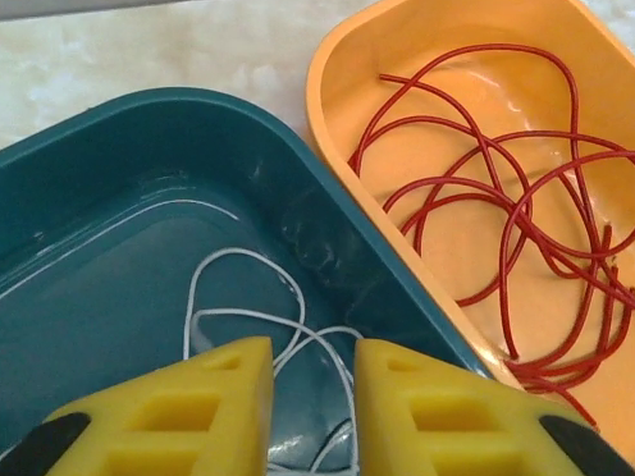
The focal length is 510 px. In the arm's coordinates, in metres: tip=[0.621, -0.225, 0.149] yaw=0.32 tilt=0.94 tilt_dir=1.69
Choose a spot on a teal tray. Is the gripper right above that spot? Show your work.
Teal tray: at (164, 105)
Where the gripper would land: (232, 395)
Error right in the picture ≈ -0.038 m
Error up in the picture ≈ 0.086 m
Picture right, in the arm's axes = (cos(yaw), sin(yaw)) = (cos(0.32), sin(0.32)) = (0.949, 0.315)
Picture up, in the arm's axes = (-sin(yaw), cos(yaw)) = (-0.315, 0.949)
Move = error right × picture right + error up × picture up = -0.038 × (0.949, 0.315) + 0.086 × (-0.315, 0.949) = (-0.063, 0.070) m
Goal = tip + move = (0.621, -0.225) + (-0.063, 0.070) = (0.558, -0.155) m
Length of the move = √((-0.063)² + 0.070²) = 0.094 m
Lined up (within 0.02 m)? 0.094 ≥ 0.02, so no
